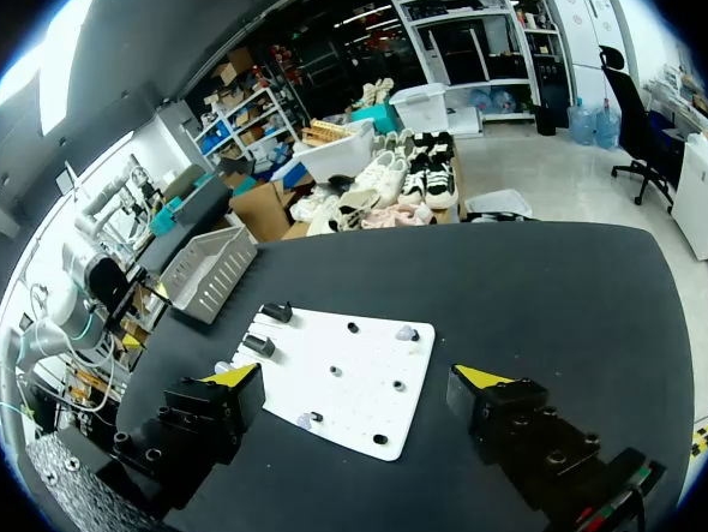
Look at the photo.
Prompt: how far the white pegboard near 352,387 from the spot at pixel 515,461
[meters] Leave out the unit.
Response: 0.238

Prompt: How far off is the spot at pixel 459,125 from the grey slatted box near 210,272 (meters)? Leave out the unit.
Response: 1.388

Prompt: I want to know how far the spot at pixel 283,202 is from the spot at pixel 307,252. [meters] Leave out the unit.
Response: 1.474

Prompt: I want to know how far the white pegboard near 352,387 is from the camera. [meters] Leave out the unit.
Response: 0.262

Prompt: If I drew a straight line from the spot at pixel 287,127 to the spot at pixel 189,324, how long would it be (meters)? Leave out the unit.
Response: 3.376

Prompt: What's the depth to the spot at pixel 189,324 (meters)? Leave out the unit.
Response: 0.521

